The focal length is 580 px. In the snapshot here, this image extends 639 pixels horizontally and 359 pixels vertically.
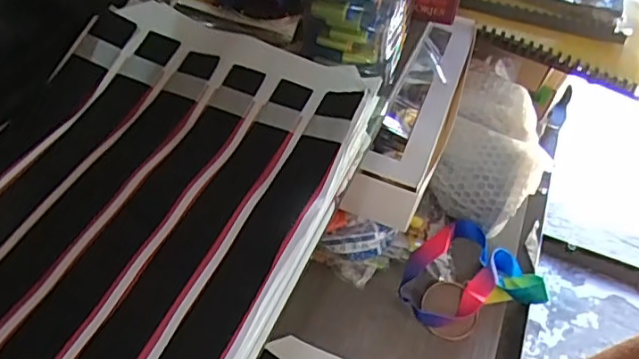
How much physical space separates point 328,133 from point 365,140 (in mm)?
38

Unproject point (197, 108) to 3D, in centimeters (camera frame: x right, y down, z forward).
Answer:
(-8.1, -4.7, 39.0)

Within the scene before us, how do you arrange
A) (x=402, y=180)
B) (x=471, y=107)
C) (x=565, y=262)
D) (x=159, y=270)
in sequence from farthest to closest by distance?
(x=565, y=262)
(x=471, y=107)
(x=402, y=180)
(x=159, y=270)

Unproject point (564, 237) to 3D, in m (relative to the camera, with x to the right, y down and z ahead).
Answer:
(0.724, 0.173, 1.729)

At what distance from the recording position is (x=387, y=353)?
61.1cm

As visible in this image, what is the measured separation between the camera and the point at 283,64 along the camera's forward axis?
1.358 ft

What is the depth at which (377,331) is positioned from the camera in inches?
24.58

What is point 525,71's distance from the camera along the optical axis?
2.422ft

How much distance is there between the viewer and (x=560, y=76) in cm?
77.0

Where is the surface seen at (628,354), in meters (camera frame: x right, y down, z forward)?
(0.162, 0.092, 0.306)

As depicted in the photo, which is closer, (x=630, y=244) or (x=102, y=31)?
(x=102, y=31)

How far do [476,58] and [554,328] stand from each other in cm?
103.5

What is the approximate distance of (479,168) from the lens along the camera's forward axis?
2.237 ft

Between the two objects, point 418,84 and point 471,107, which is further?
point 471,107

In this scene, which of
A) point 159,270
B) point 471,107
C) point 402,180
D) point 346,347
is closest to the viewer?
point 159,270

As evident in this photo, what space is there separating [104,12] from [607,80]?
0.598 meters

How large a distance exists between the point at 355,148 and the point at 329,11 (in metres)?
0.113

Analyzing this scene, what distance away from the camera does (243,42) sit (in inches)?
16.56

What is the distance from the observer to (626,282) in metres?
1.671

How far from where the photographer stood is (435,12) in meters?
0.511

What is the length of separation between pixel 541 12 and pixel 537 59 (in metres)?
0.076

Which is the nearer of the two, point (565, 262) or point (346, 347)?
point (346, 347)

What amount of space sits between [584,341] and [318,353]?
3.889 ft
